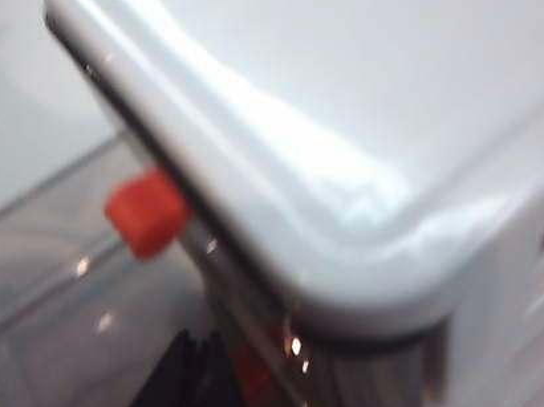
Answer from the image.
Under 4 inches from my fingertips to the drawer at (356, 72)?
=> Yes.
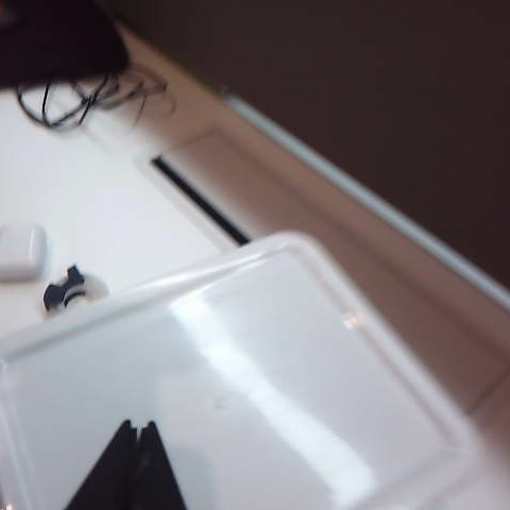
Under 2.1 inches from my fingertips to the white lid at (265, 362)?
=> No.
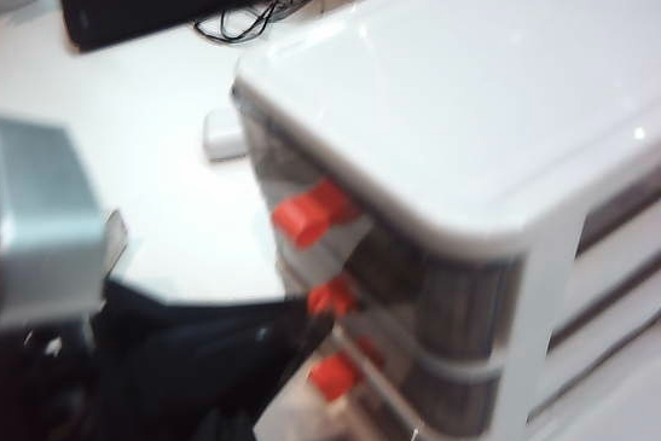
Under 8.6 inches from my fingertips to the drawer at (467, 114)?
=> Yes.
